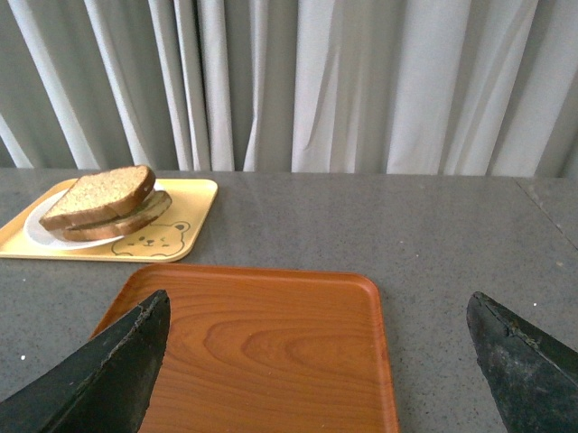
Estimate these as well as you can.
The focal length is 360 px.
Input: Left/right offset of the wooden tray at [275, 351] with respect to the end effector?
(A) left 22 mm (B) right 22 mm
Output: A
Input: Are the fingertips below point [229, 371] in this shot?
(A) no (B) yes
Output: A
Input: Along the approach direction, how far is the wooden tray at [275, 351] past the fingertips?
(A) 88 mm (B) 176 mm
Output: B
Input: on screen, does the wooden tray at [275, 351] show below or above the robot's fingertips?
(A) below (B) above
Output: A
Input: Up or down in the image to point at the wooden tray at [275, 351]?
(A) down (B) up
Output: A
